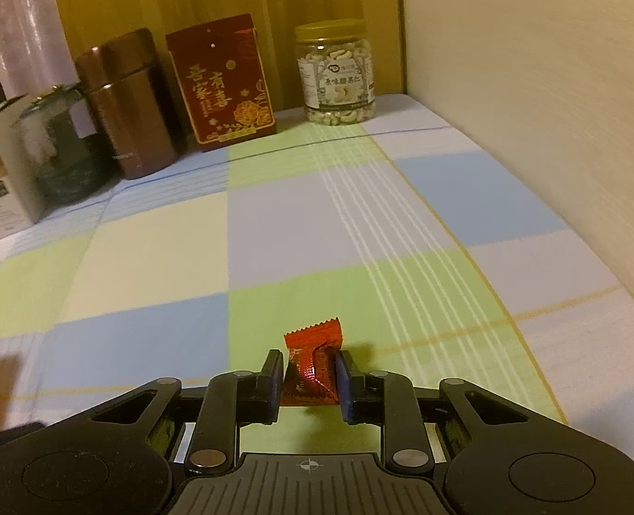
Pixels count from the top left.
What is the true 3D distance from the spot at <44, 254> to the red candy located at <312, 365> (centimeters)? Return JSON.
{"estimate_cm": 38}
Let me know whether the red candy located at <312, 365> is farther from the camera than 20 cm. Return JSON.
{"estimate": false}
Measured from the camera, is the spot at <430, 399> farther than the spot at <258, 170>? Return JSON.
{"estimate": false}
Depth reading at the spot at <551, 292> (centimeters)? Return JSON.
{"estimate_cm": 20}
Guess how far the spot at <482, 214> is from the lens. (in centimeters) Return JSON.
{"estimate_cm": 27}
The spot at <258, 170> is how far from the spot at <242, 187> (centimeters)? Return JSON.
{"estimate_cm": 3}
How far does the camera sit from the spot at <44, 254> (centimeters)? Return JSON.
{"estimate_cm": 33}
